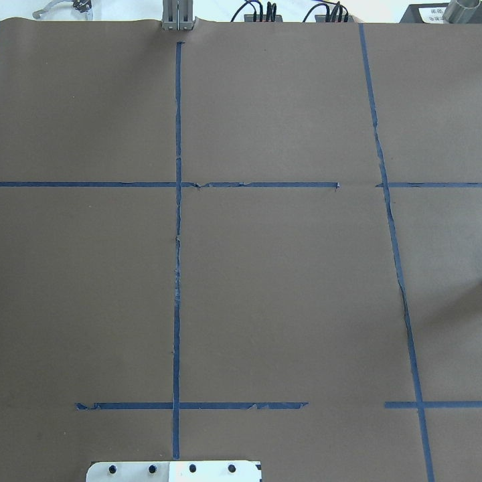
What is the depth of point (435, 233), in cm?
86.3
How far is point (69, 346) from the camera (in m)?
0.789
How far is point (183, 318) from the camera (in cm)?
80.6
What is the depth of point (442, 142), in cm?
93.4
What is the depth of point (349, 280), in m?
0.830
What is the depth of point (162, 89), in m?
0.974
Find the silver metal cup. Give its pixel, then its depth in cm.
(457, 11), 107.4 cm
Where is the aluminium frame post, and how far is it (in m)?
(177, 15), 0.991 m
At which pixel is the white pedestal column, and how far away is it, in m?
(138, 470), 0.708 m
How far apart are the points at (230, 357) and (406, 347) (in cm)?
29.9
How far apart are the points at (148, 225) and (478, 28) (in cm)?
86.0
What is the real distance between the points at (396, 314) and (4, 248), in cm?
70.8
